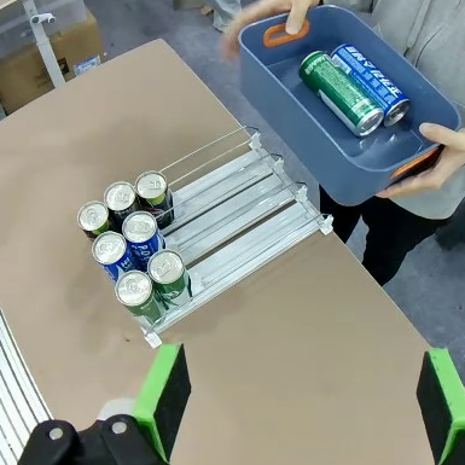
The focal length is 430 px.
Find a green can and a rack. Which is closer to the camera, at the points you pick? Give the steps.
Green can: at (362, 116), depth ≈ 57.1 cm
Rack: at (242, 213), depth ≈ 78.4 cm
Depths: 57.1 < 78.4
Closer to the camera: green can
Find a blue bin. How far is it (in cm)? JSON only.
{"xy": [354, 166], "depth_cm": 49.6}
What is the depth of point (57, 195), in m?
0.767
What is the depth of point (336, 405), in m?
0.657
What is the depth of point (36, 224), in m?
0.736
